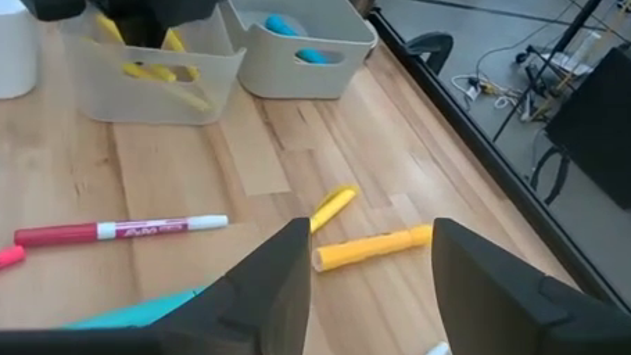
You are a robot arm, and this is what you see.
Roughly how far is point (29, 316) from point (542, 57) in the actual scene?
Options: 3183 millimetres | 1704 millimetres
3183 millimetres
Roughly how far is point (6, 96) from point (584, 194) in the actual scene?
Options: 2345 millimetres | 1211 millimetres | 626 millimetres
2345 millimetres
Roughly how far is point (578, 296) from point (68, 265) in the actual scene?
Options: 303 millimetres | 176 millimetres
303 millimetres
point (42, 136) or point (578, 296) nearer to camera
Options: point (42, 136) | point (578, 296)
point (578, 296)
How far does point (584, 194) lie from the point of view of this shot?
Options: 987 millimetres | 2121 millimetres | 460 millimetres
2121 millimetres
Please tell me the depth of point (68, 265) as seen from the camera.
Options: 1063 millimetres | 295 millimetres | 560 millimetres
295 millimetres
